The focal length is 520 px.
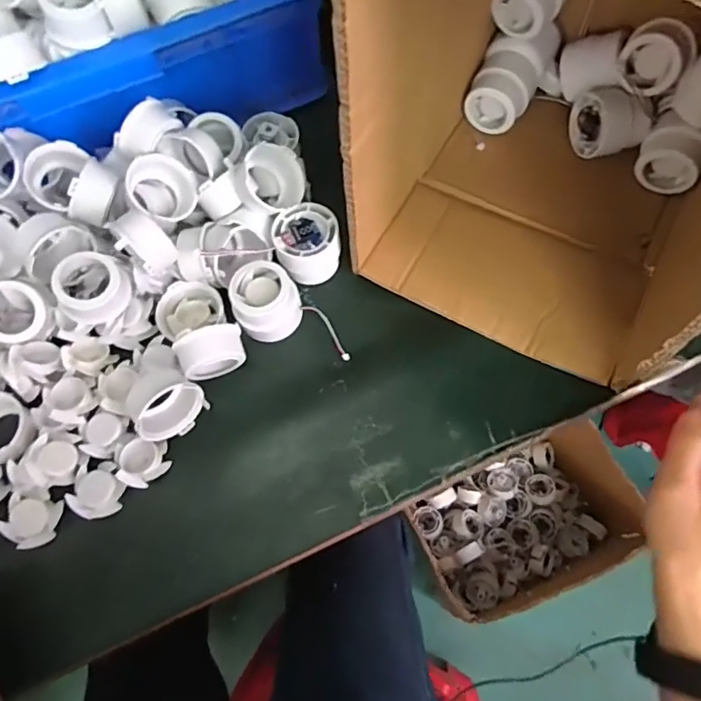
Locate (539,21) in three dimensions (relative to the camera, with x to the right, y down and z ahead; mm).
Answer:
(159, -276, 441)

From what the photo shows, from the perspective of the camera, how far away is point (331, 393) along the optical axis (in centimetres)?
42.9

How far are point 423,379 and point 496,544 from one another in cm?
60.7

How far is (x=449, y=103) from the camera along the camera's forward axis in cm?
46.5

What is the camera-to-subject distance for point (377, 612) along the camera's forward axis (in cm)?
54.2

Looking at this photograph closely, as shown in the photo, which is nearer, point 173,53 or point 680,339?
point 680,339

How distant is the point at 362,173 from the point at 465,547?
74.8cm

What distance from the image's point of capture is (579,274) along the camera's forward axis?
0.435m

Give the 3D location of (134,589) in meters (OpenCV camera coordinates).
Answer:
(-0.152, 0.169, 0.371)

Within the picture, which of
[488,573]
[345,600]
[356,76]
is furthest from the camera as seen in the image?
[488,573]

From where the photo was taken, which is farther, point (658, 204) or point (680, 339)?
point (658, 204)

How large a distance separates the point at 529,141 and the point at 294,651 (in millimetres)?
569

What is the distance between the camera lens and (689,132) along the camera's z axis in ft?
1.426

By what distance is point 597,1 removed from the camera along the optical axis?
17.77 inches

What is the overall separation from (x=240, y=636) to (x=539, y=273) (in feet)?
2.970

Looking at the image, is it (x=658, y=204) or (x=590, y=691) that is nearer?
(x=658, y=204)

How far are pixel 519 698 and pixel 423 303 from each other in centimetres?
95.3

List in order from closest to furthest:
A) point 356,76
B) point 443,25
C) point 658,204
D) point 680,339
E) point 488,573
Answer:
point 356,76 → point 680,339 → point 443,25 → point 658,204 → point 488,573

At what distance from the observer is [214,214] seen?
1.450 feet

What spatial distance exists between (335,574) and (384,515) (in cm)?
23.1

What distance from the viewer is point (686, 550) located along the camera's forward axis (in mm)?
303

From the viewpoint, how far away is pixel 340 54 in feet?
0.866

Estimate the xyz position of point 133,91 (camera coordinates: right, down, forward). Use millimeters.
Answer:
(-179, -214, 433)
